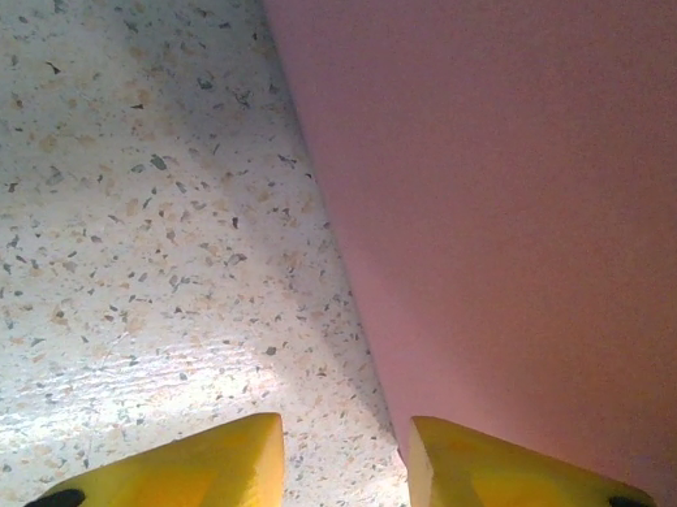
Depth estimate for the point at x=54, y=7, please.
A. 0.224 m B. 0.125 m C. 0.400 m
B
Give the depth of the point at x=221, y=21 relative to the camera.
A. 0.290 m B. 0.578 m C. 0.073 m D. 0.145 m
D
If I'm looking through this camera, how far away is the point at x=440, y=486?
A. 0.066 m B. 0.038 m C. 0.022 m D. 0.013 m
A
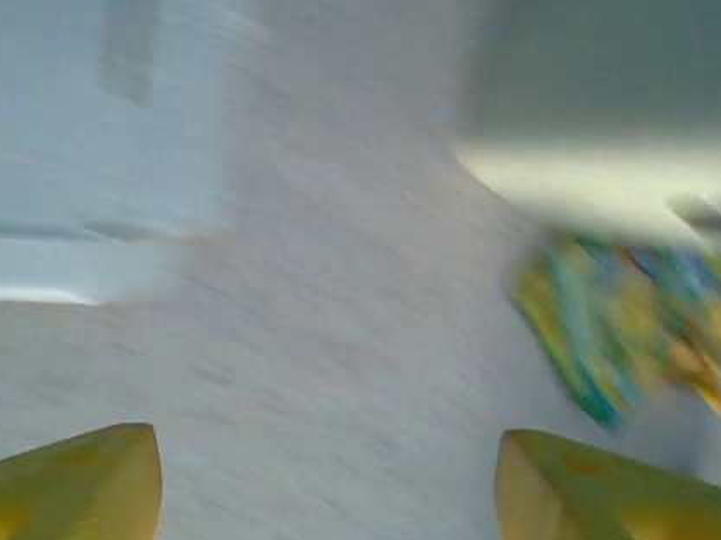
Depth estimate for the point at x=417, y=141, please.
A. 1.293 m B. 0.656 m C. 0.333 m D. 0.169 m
C
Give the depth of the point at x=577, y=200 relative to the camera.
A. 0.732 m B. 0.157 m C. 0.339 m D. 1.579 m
C
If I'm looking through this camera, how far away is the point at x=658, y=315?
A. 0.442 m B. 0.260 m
A
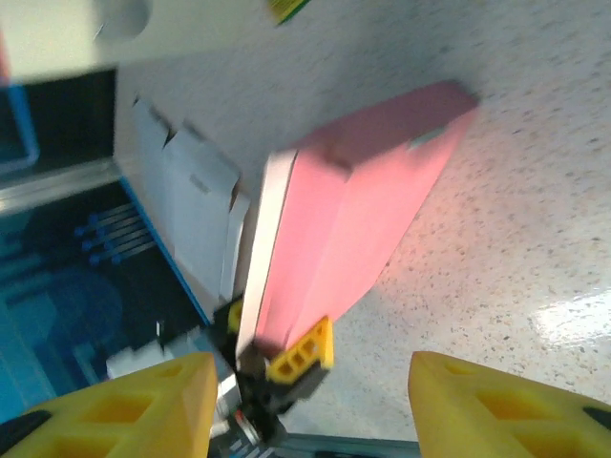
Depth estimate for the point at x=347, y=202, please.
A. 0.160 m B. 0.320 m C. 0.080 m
A
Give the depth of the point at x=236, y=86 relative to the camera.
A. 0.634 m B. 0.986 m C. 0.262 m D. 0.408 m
D
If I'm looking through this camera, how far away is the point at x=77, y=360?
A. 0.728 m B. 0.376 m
A
